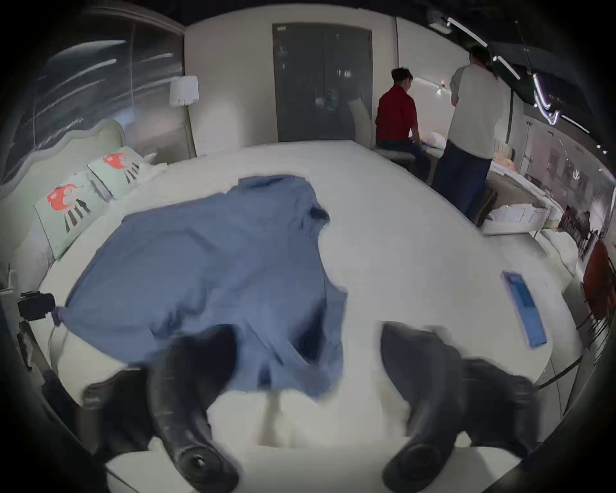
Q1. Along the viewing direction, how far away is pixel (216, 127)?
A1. 2081mm

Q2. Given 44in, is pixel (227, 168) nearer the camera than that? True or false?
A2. true

